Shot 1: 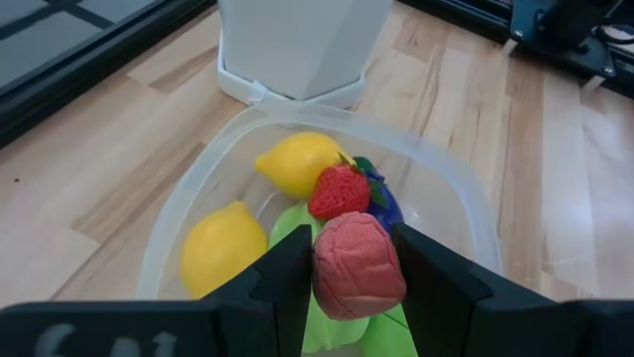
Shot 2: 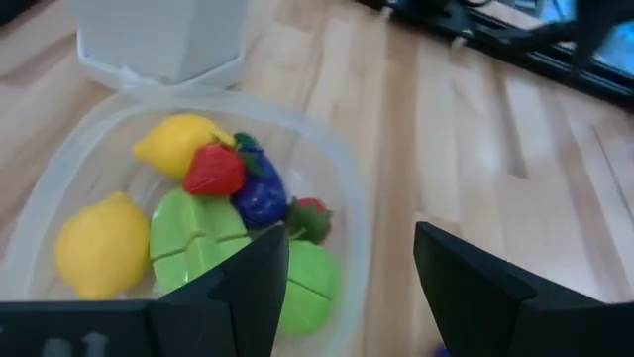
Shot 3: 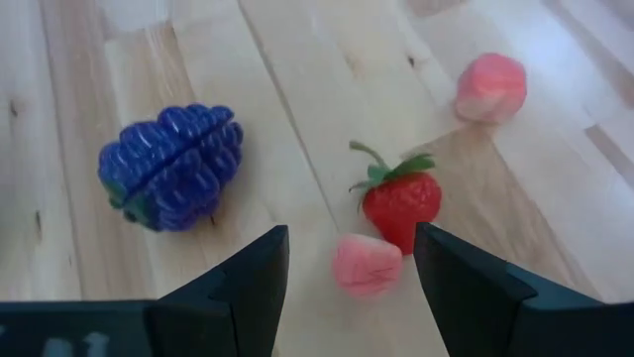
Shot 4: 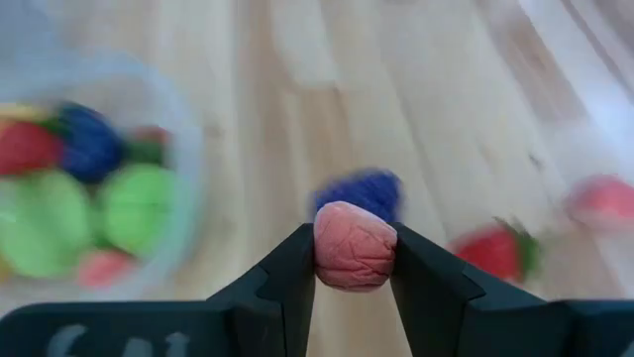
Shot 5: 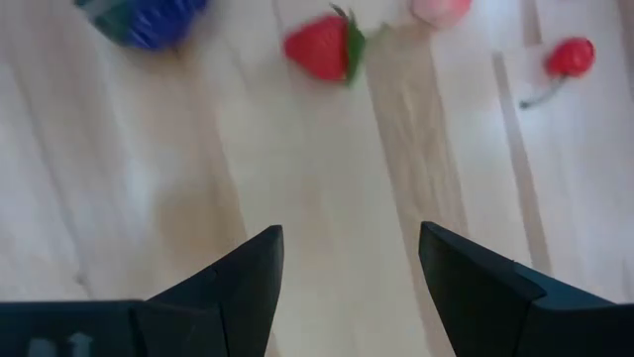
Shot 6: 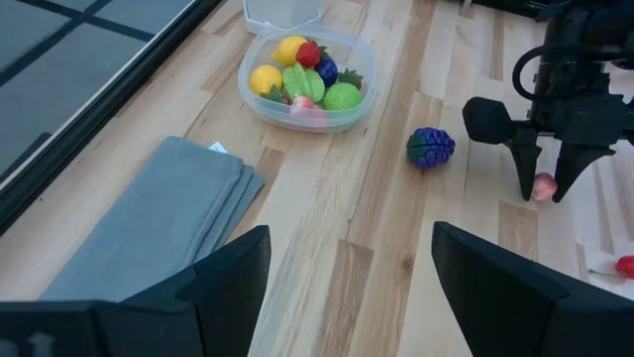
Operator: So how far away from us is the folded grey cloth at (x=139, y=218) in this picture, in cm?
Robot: 33 cm.
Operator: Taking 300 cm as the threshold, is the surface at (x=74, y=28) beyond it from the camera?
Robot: No.
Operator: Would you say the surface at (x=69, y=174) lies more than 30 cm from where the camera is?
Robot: Yes.
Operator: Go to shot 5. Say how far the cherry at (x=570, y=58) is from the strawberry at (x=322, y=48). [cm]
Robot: 17 cm.
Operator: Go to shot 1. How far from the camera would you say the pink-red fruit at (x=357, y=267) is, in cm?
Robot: 9 cm.
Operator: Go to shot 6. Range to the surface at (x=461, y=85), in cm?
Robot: 50 cm.
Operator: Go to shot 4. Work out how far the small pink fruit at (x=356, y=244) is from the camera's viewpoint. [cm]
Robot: 9 cm.
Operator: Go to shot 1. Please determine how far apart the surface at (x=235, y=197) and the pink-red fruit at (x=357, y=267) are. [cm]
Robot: 14 cm.
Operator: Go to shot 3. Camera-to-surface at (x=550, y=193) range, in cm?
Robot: 15 cm.
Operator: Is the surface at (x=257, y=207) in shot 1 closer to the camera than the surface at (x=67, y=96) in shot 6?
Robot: Yes.
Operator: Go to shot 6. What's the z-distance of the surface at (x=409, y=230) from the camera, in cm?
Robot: 36 cm.
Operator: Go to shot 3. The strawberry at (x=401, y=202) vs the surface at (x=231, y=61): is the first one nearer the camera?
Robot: Yes.
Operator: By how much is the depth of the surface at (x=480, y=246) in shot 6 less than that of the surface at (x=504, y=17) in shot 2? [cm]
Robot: 43 cm.
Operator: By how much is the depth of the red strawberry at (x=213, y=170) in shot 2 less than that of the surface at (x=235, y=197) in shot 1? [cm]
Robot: 4 cm.
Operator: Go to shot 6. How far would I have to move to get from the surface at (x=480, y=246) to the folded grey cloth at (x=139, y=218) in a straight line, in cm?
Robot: 34 cm.
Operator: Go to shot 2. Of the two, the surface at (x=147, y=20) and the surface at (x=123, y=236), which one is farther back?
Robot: The surface at (x=147, y=20).
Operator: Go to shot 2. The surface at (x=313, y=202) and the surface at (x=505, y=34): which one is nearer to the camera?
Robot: The surface at (x=313, y=202).
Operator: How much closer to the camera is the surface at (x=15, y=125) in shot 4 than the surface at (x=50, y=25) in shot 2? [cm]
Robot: 9 cm.
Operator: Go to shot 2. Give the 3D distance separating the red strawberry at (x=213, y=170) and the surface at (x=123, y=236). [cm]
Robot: 5 cm.
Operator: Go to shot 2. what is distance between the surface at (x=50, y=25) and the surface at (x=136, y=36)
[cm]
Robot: 12 cm.
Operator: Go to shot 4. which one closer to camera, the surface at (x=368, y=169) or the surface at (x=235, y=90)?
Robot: The surface at (x=368, y=169).
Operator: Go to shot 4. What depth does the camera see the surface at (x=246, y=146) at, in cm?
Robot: 24 cm.
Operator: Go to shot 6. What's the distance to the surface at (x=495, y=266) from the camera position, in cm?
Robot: 7 cm.
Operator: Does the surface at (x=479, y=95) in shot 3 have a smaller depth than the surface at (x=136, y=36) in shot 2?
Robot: Yes.
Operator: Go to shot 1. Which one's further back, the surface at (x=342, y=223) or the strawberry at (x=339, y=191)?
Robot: The strawberry at (x=339, y=191).
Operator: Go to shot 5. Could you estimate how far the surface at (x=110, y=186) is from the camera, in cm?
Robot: 15 cm.
